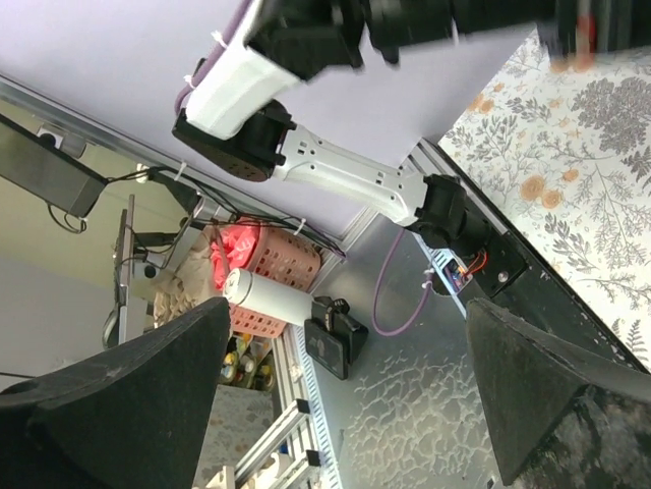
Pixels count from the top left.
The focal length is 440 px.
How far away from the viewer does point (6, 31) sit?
Roughly 65 centimeters.
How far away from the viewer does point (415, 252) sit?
Roughly 78 centimeters.
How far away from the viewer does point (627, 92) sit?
Roughly 56 centimeters.
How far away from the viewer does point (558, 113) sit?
Roughly 64 centimeters.
